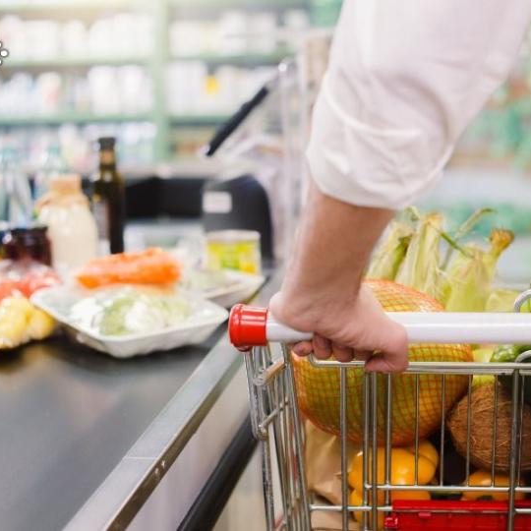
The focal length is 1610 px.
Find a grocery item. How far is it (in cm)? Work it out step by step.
Location: (132, 318)
Edge pixels: (33, 302), (220, 324)
Size in the image = √((220 − 33)² + (324 − 302)²) = 188 px
Real size ≈ 22.7 cm
Distance = focal length × real size / size in the image = 1610 × 22.7 / 188 = 194.4 cm
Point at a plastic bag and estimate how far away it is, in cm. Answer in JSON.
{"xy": [1, 282], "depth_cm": 208.8}
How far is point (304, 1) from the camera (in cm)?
554.5
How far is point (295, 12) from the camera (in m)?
5.613
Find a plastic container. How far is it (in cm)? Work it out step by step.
Location: (132, 341)
Edge pixels: (31, 300), (210, 333)
Size in the image = √((210 − 31)² + (333 − 300)²) = 182 px
Real size ≈ 21.9 cm
Distance = focal length × real size / size in the image = 1610 × 21.9 / 182 = 193.7 cm
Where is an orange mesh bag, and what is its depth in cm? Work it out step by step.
Location: (403, 384)
Edge pixels: (307, 418), (468, 345)
Size in the image = √((468 − 307)² + (418 − 345)²) = 177 px
Real size ≈ 17.3 cm
Distance = focal length × real size / size in the image = 1610 × 17.3 / 177 = 157.4 cm
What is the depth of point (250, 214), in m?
2.671
